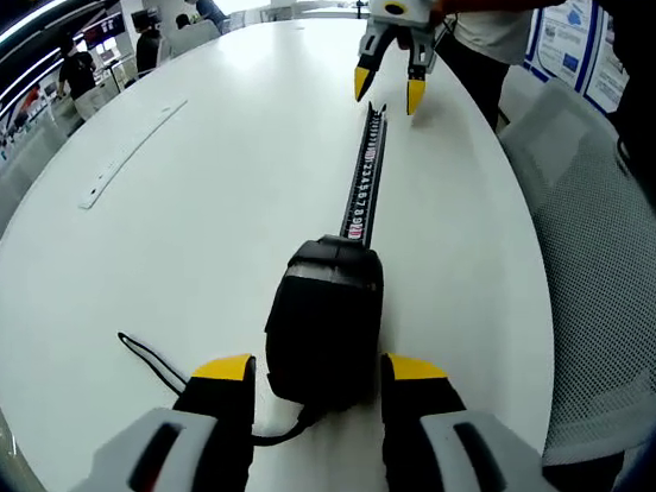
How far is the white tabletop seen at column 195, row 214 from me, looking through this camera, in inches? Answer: roughly 8.6 inches
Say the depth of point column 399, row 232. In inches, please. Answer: roughly 8.0 inches
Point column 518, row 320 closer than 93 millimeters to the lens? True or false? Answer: false
